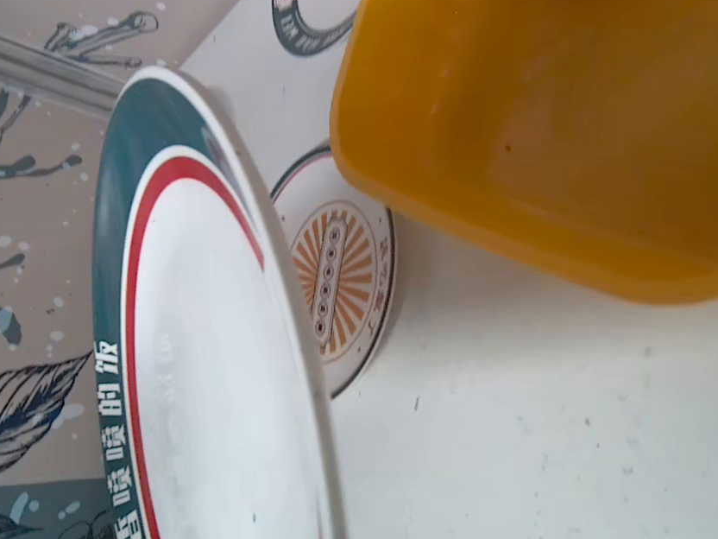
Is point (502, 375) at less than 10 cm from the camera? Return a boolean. false
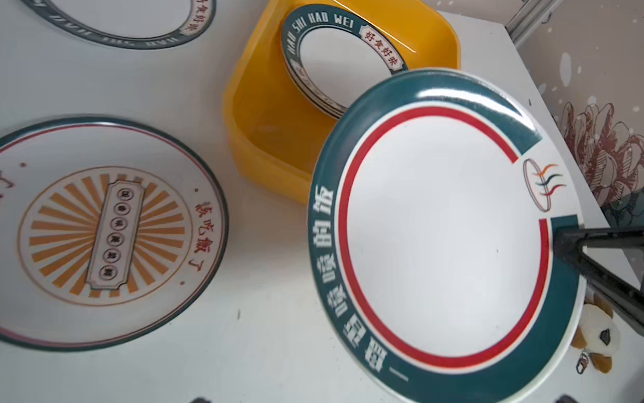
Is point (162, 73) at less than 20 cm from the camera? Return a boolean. false
